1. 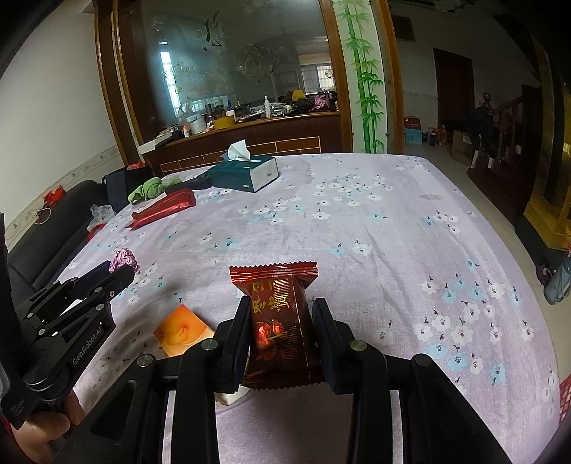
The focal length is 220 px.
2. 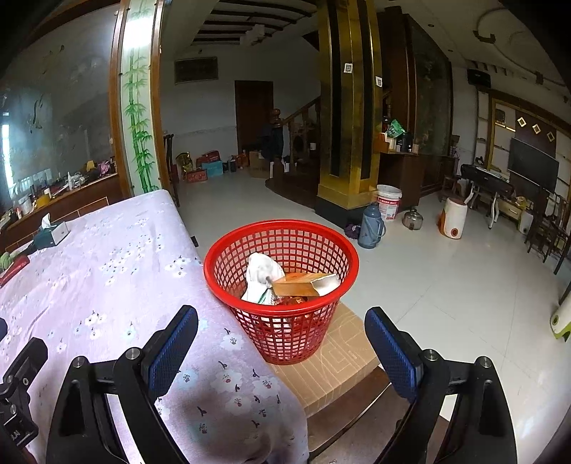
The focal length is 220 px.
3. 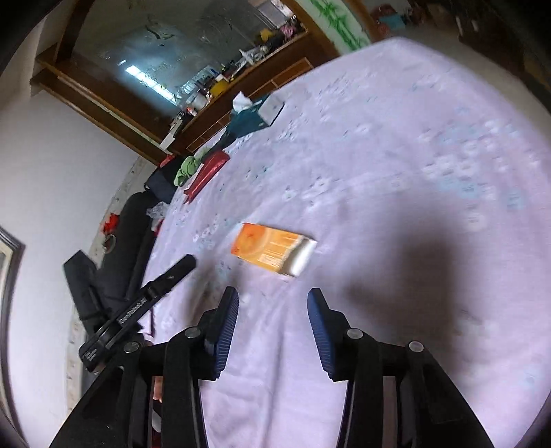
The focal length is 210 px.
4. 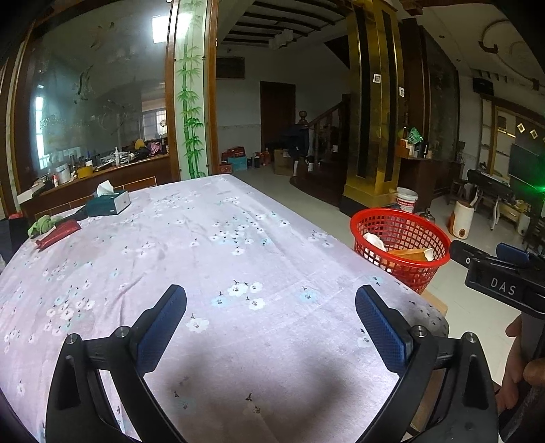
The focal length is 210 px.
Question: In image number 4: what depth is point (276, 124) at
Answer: 4.727 m

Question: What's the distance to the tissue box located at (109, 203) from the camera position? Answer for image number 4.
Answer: 0.487 m

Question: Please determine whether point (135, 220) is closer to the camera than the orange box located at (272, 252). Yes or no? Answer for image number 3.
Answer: No

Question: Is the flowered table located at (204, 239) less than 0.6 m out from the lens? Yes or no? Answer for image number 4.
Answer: Yes

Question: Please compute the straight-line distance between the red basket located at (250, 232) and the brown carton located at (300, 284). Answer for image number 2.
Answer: 0.126 m

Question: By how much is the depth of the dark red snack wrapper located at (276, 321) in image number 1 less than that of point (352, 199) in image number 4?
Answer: 2.053 m

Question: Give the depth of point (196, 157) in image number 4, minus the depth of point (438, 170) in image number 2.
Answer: -1.784 m

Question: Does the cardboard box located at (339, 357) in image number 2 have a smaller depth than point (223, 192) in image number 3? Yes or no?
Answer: Yes

